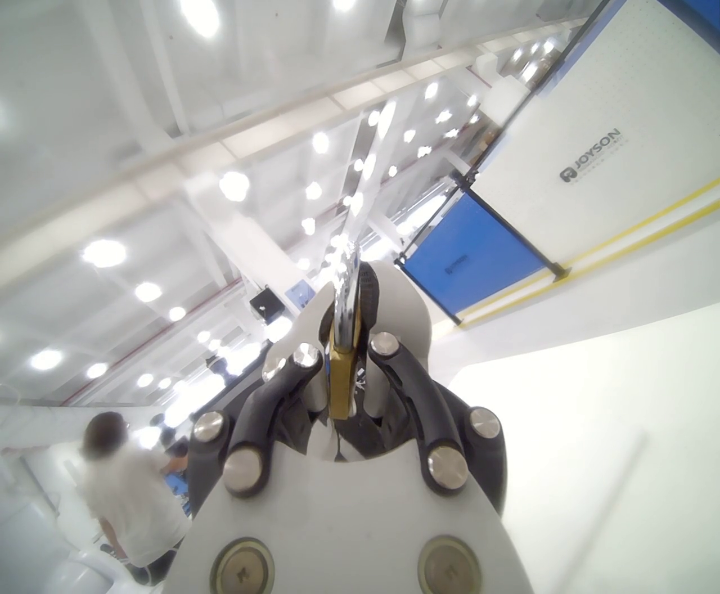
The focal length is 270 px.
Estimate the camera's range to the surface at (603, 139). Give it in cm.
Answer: Approximately 146 centimetres.
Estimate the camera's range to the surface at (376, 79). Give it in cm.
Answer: Approximately 324 centimetres.
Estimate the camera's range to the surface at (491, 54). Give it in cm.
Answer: Approximately 402 centimetres.
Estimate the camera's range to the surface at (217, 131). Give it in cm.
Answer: Approximately 251 centimetres.
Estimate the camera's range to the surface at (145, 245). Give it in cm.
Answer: Approximately 294 centimetres.
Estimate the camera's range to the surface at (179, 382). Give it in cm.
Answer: Approximately 548 centimetres.
